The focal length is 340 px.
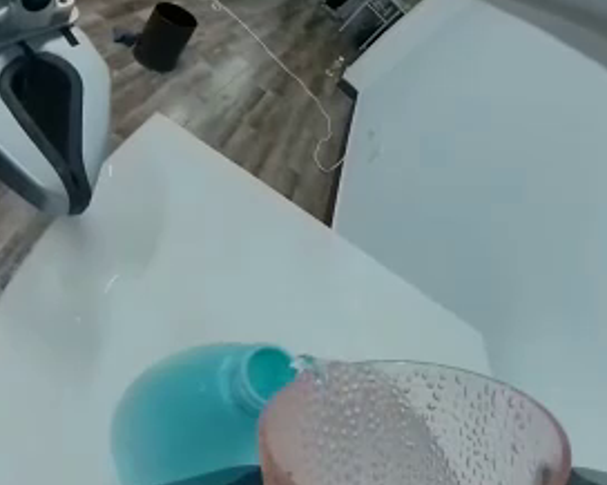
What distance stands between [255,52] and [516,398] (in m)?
2.80

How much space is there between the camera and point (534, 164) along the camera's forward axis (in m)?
0.77

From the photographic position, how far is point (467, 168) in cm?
101.8

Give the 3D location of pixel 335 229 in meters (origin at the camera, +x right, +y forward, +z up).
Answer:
(0.149, 1.633, 0.065)

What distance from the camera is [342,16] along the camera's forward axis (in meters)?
4.20

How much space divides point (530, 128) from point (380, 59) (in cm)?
234.4

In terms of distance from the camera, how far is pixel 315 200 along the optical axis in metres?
1.84

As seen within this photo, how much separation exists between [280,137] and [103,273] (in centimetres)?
184.5

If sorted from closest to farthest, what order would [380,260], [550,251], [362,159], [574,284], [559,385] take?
1. [559,385]
2. [574,284]
3. [550,251]
4. [380,260]
5. [362,159]

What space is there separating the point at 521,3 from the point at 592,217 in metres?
1.73

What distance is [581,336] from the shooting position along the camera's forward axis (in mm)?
433

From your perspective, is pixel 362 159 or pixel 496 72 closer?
pixel 496 72

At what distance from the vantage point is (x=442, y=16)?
247.2 cm

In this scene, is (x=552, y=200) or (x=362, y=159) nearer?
(x=552, y=200)

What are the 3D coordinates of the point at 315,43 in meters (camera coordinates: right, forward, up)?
(0.032, 3.296, 1.965)

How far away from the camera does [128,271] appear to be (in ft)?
0.90

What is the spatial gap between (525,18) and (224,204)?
72.48 inches

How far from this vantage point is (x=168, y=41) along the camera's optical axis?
1.66m

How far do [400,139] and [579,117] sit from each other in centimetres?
94.6

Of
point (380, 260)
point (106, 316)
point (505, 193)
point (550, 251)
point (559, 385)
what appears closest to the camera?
point (106, 316)

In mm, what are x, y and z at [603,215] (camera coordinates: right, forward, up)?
(590, 515, 84)

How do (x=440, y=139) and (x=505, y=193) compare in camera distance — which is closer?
(x=505, y=193)

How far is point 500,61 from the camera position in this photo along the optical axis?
1.28 m
